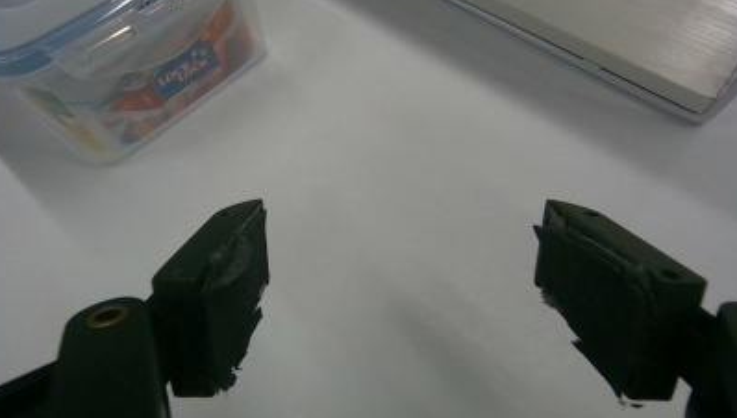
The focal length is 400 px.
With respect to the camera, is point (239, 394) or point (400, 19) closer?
point (239, 394)

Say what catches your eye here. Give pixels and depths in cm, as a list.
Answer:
- box [115,65]: 17.0 cm

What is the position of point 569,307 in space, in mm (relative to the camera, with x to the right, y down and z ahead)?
(44, 22, 88)

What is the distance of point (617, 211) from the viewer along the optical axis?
17.5cm

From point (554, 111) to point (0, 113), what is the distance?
291 millimetres

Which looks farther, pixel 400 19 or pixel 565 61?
pixel 400 19

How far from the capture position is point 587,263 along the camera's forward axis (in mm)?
81

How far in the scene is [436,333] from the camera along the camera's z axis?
154 mm

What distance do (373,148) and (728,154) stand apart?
0.546 feet

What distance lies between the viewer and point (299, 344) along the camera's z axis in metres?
0.153

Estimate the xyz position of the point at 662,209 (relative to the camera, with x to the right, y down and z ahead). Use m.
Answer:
(0.128, 0.000, 0.175)

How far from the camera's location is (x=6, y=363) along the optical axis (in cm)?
15.3

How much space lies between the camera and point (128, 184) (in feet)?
0.625

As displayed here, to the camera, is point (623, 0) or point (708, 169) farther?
point (623, 0)

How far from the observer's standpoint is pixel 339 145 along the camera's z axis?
0.198m

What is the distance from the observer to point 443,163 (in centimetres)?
19.1

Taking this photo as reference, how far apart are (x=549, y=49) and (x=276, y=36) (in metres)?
0.156

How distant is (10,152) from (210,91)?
103mm
